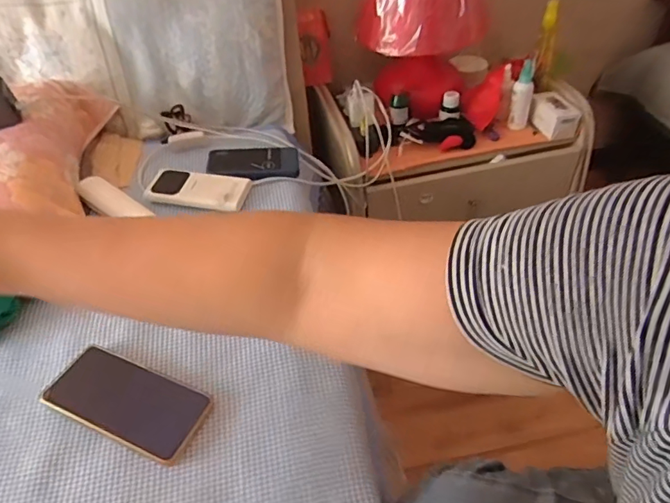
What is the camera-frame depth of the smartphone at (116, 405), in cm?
51.2
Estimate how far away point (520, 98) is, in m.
0.98
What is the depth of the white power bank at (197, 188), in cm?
74.4
